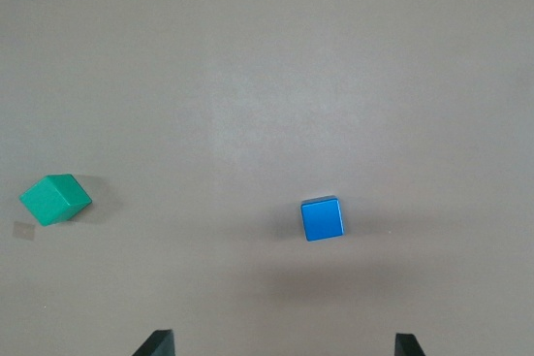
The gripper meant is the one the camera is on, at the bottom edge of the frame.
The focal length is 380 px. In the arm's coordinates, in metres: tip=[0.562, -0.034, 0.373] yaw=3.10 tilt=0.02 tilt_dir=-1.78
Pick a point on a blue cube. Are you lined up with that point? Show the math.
Blue cube: pixel (322, 218)
Spot straight below the gripper: (301, 221)
Gap right in the image ~ 0.028 m
Gap up in the image ~ 0.010 m
Image right, in the arm's axes = (cos(yaw), sin(yaw)) = (cos(3.10), sin(3.10)) = (-0.999, 0.042)
Image up, in the arm's axes = (-sin(yaw), cos(yaw)) = (-0.042, -0.999)
Move = gap right * image right + gap up * image up = 0.028 * (-0.999, 0.042) + 0.010 * (-0.042, -0.999) = (-0.028, -0.009) m
Target = tip + move = (0.562, -0.034) + (-0.028, -0.009) = (0.534, -0.043) m
Length of the move = sqrt((-0.028)**2 + (-0.009)**2) = 0.029 m
Lined up (within 0.02 m)? 0.029 >= 0.02, so no
